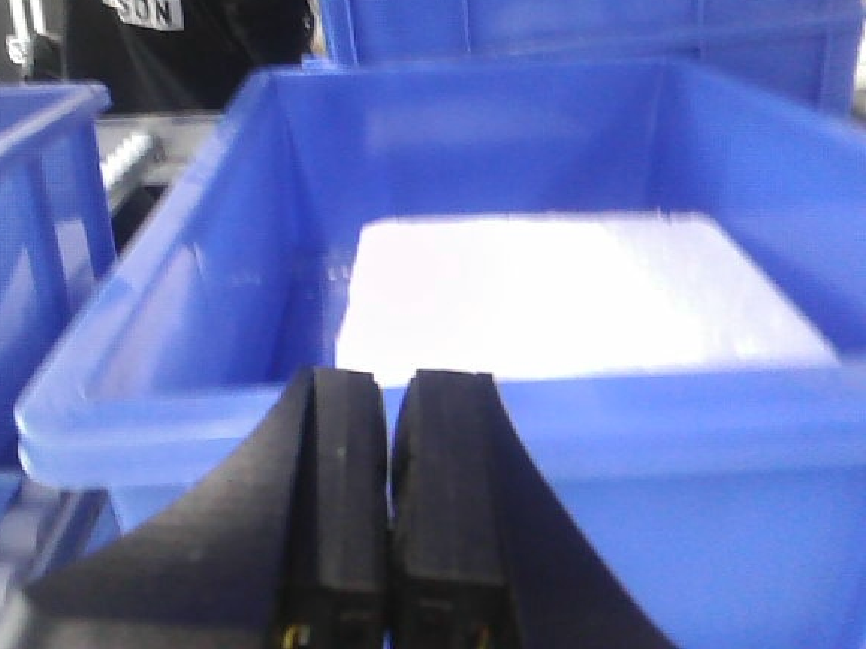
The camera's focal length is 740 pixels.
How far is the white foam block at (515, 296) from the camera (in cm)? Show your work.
Actual size ≈ 23.6 cm
Opposite edges: (349, 304), (772, 285)
Size in pixels = √((772 - 349)² + (304 - 285)²) = 423 px
Depth = focal length × actual size / size in pixels = 740 × 23.6 / 423 = 41.3 cm
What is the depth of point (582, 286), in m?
0.432
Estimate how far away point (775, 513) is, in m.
0.202
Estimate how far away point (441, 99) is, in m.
0.605
